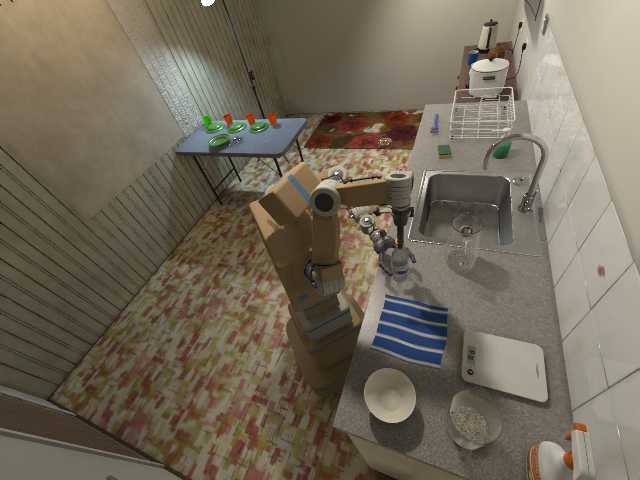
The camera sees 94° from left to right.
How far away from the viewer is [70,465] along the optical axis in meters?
1.052

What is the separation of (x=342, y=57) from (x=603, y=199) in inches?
149.95

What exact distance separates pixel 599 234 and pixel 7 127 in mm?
2911

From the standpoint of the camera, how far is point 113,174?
2.407 meters

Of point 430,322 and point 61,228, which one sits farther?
point 61,228

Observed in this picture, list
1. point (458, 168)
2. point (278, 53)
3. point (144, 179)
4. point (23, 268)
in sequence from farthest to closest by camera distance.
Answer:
point (278, 53) > point (144, 179) > point (23, 268) > point (458, 168)

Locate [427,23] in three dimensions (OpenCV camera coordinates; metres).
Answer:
(1.185, -2.387, 3.273)

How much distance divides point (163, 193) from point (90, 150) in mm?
698

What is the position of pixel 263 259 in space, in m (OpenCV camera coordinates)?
(-0.512, 0.177, 2.690)

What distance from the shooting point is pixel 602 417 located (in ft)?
2.197

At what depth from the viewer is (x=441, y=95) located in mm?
3760

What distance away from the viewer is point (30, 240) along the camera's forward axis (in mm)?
1978

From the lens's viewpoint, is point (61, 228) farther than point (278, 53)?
No

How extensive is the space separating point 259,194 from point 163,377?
2016 mm

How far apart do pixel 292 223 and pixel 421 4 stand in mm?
3409

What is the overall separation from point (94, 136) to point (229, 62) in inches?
73.15

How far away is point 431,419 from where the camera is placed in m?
0.860

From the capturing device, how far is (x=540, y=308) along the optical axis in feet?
3.311

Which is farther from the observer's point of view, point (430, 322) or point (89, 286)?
point (89, 286)

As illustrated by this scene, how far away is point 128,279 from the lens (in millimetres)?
2646

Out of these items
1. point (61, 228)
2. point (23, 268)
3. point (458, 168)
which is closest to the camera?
point (458, 168)

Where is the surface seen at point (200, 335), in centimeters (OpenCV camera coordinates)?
(-91.9, 73.4, 228.3)

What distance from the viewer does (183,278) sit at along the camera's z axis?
107.62 inches
